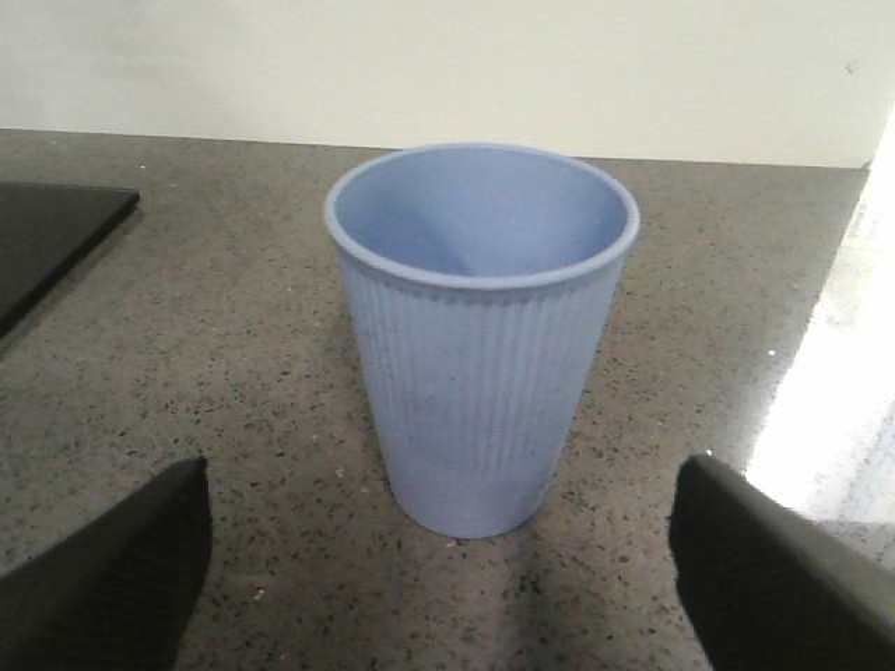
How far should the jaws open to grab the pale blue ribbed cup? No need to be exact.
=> 7 centimetres.
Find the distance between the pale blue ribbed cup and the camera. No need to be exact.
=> 23 centimetres.
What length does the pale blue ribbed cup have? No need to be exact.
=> 11 centimetres.
